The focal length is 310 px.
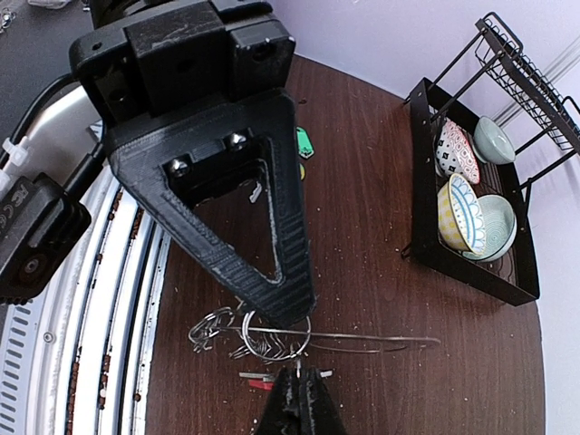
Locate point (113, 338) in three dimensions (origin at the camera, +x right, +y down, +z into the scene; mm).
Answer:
(-167, 115, 236)

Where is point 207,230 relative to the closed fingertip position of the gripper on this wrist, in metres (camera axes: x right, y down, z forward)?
(-0.028, -0.050, 0.001)

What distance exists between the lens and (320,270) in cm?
35.0

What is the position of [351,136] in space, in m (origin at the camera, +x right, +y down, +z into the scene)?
(0.092, -0.126, 0.479)

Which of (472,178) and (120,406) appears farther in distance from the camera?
(472,178)

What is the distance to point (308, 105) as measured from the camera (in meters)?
0.474

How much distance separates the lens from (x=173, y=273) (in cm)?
28.8

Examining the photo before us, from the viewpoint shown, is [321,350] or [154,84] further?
[321,350]

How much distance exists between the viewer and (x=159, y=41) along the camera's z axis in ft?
0.226

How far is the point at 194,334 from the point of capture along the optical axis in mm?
268

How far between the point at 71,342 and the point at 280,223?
0.258m

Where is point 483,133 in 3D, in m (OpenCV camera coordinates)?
(0.393, -0.168, 0.541)

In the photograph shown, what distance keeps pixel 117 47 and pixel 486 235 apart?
49.6cm

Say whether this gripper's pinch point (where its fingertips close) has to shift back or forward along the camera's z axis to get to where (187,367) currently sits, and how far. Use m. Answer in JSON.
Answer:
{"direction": "forward", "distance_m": 0.160}

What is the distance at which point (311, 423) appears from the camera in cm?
6.2

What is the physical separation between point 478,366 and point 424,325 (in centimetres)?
13.7

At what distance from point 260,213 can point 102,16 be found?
0.888 ft

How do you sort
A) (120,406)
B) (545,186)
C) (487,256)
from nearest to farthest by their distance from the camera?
(120,406), (487,256), (545,186)

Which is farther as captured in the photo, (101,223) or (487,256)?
(487,256)

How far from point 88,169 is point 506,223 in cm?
49.0

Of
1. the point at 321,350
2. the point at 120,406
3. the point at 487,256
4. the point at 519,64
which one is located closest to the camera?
the point at 120,406

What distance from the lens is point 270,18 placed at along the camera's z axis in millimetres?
82

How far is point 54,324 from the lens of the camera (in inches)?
8.45

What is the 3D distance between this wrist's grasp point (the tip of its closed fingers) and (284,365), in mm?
218

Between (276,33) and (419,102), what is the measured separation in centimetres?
53.7

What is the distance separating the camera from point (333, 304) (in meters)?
0.338

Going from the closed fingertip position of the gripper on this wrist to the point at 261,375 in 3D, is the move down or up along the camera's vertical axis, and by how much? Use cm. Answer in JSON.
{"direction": "down", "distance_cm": 10.3}
